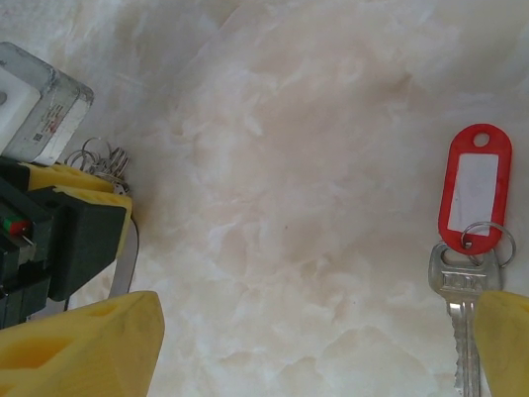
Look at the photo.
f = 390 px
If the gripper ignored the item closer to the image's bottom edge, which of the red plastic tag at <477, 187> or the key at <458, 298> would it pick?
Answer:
the red plastic tag
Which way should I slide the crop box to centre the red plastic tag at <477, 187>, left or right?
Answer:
right
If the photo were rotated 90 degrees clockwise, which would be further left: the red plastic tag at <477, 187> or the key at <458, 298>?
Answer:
the key
